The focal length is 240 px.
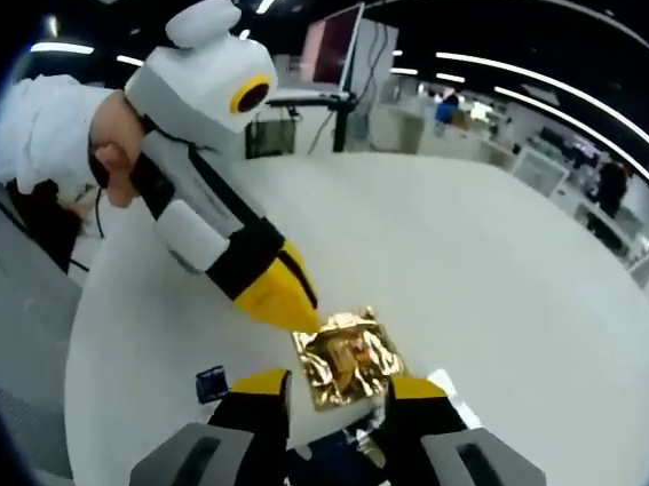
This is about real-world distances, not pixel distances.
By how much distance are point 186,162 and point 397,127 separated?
3.356 meters

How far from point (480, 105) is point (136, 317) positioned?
4.682 meters

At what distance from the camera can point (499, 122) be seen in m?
2.859

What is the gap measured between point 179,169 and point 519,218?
0.526m

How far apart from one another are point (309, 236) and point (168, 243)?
0.543 feet

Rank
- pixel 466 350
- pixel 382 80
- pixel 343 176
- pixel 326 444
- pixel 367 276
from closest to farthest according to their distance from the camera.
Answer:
pixel 326 444 → pixel 466 350 → pixel 367 276 → pixel 343 176 → pixel 382 80

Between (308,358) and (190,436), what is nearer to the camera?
(190,436)

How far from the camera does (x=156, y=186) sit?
0.086 metres

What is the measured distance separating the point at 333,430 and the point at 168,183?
5.77 inches

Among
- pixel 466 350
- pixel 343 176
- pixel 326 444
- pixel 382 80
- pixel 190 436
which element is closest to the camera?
pixel 190 436

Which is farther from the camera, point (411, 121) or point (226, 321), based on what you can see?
point (411, 121)

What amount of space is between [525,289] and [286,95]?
54.3 cm

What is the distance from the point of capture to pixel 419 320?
0.168 meters

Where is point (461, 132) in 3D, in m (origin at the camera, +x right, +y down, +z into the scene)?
(1.361, -1.157, 1.969)

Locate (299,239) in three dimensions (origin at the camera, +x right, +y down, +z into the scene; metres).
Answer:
(-0.025, -0.003, 0.240)

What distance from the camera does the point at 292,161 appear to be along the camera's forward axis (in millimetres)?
439

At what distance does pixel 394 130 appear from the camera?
295.1 cm

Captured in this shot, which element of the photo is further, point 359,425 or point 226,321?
point 226,321

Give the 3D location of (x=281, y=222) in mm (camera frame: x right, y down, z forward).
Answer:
(-48, -23, 264)

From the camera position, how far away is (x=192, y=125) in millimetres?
95

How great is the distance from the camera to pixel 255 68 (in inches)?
3.74

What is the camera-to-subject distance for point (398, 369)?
13.4 centimetres

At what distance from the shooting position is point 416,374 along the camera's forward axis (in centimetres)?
13.1
